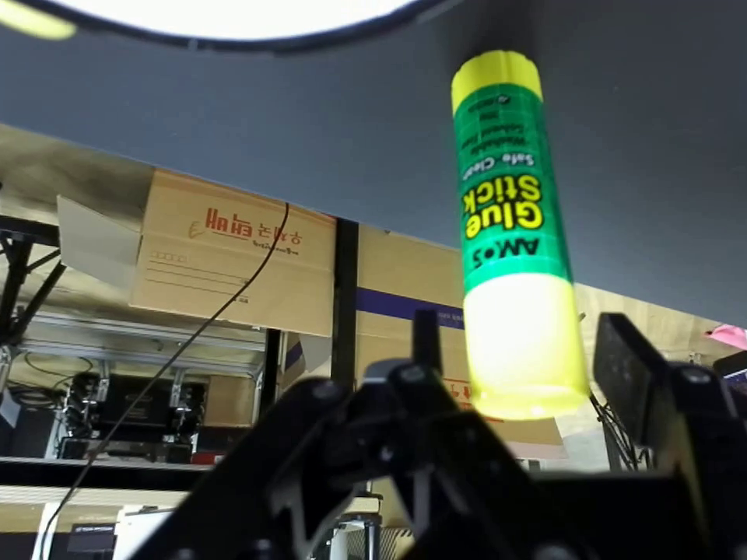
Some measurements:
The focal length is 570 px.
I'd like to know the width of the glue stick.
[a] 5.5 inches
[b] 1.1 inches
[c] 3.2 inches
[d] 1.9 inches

b

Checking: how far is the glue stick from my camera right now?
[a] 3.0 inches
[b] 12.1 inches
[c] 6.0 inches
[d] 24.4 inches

c

